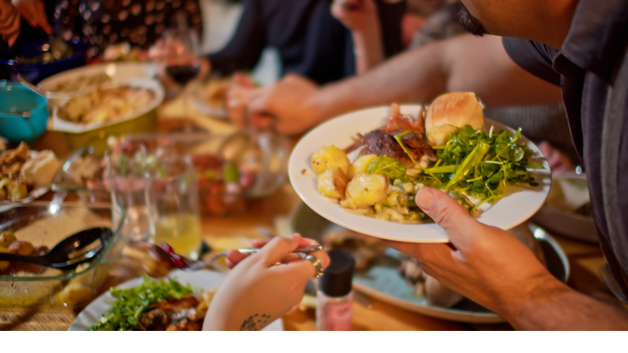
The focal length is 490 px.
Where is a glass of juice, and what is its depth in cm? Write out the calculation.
Position in the image: (173, 204)
Edges: (165, 155), (183, 255)
Span in pixels = √((183 − 165)² + (255 − 155)²) = 102 px
Physical span ≈ 13.6 cm
Distance from the camera = focal length × physical span / span in pixels = 490 × 13.6 / 102 = 65.3 cm
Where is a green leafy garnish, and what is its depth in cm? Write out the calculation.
Position in the image: (480, 166)
Edges: (419, 177), (542, 166)
Span in pixels = √((542 − 419)² + (177 − 166)²) = 123 px
Physical span ≈ 11.3 cm
Distance from the camera = focal length × physical span / span in pixels = 490 × 11.3 / 123 = 45.0 cm
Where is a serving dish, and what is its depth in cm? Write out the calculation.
Position in the image: (396, 284)
Edges: (293, 230), (563, 282)
Span in pixels = √((563 − 293)² + (282 − 230)²) = 275 px
Physical span ≈ 33.6 cm
Distance from the camera = focal length × physical span / span in pixels = 490 × 33.6 / 275 = 59.9 cm
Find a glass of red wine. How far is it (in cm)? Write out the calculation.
Position in the image: (181, 58)
Edges: (179, 24), (186, 116)
Span in pixels = √((186 − 179)² + (116 − 24)²) = 92 px
Physical span ≈ 18.3 cm
Distance from the camera = focal length × physical span / span in pixels = 490 × 18.3 / 92 = 97.5 cm
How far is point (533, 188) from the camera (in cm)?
43.3
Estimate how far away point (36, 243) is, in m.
0.483
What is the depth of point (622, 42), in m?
0.357
